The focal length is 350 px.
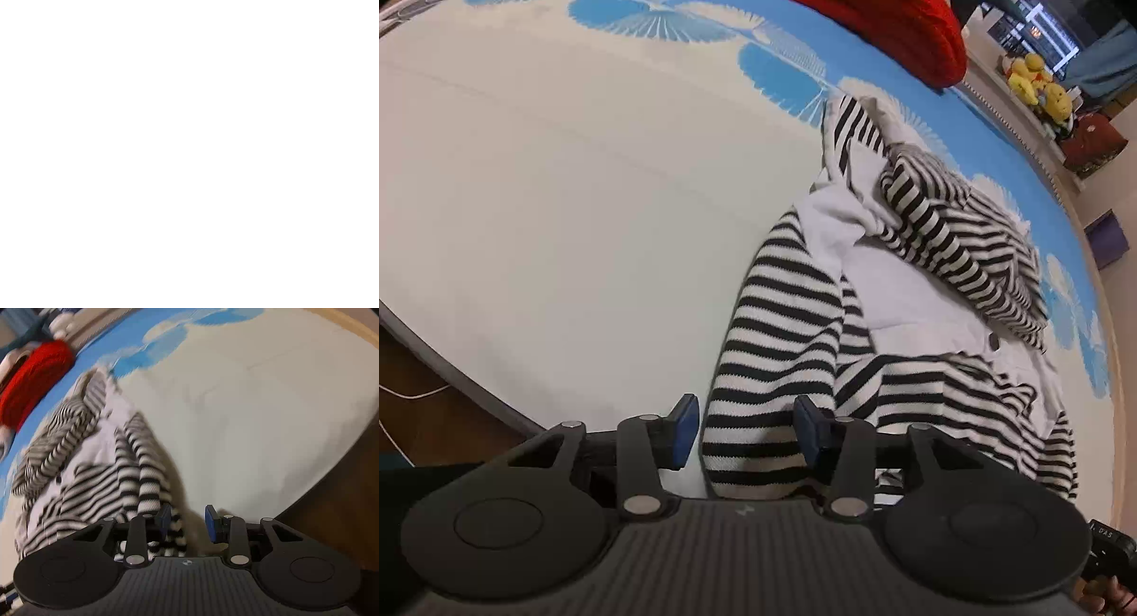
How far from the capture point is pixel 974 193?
405 mm

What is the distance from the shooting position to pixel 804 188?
1.061 ft

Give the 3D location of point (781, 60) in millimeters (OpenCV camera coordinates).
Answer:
(47, -384, 428)

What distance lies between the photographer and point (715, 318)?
9.39 inches

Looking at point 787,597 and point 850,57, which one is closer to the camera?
point 787,597

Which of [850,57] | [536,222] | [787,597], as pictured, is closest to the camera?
[787,597]

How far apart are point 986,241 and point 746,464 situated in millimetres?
326

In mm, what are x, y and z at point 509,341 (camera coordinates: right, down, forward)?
(-146, 15, 179)

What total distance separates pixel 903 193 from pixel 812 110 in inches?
7.52

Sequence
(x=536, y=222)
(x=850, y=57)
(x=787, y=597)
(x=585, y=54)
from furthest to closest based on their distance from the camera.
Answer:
(x=850, y=57)
(x=585, y=54)
(x=536, y=222)
(x=787, y=597)

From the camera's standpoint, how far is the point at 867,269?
0.312m

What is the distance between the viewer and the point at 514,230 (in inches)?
7.99

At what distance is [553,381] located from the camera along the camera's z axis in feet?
0.599

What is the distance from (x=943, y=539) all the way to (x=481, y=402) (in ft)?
0.753

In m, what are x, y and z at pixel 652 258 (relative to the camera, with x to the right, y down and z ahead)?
(-0.067, -0.040, 0.236)

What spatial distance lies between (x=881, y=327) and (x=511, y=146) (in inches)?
13.90

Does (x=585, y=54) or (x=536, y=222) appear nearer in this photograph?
(x=536, y=222)

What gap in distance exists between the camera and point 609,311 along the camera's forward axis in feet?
0.692

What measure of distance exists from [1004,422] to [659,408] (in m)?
0.276

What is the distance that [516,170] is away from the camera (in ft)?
0.712

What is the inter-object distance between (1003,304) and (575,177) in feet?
1.411

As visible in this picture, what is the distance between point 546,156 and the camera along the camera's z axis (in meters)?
0.231

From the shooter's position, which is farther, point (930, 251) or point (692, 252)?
point (930, 251)
